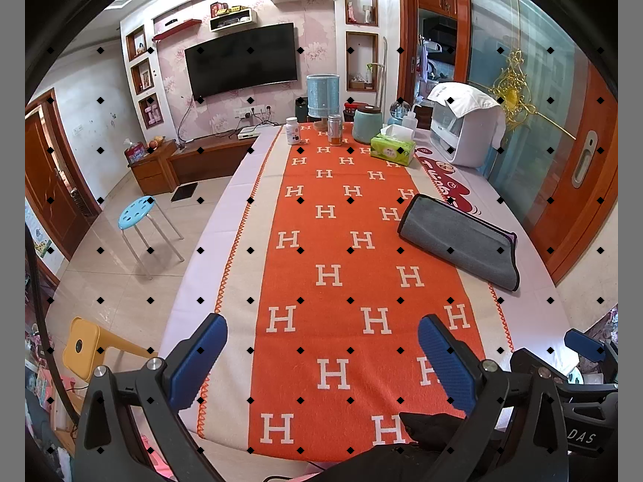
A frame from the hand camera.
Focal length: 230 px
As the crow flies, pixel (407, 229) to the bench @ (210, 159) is 84.3in.
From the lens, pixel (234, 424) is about 9.1in away.
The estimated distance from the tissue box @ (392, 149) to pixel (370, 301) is 19.9in.
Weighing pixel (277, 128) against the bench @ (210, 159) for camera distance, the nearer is pixel (277, 128).
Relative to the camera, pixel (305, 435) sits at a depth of 8.9in.
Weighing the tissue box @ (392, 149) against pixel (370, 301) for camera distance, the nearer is pixel (370, 301).
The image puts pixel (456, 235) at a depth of 17.3in.
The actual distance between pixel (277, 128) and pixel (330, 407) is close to 40.9in.
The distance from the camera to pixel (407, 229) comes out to 17.0in.
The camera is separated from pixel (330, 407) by 10.0in.
